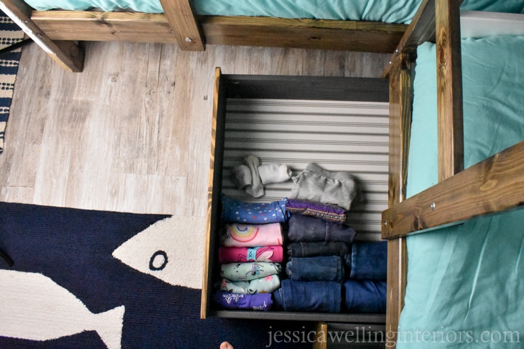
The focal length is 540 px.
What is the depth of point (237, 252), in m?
1.782
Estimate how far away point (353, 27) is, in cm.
181.3
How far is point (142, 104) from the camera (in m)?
2.088
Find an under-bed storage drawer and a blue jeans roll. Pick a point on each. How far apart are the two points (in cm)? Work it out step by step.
Under-bed storage drawer: pixel (277, 192), depth: about 191.7 cm
Blue jeans roll: pixel (317, 230), depth: about 177.0 cm
Difference in the image plane: about 17.6 cm
Depth difference = 191.7 - 177.0 = 14.7 cm
Distance = sqrt(difference in the image plane^2 + depth difference^2) = sqrt(17.6^2 + 14.7^2) = 22.9 cm
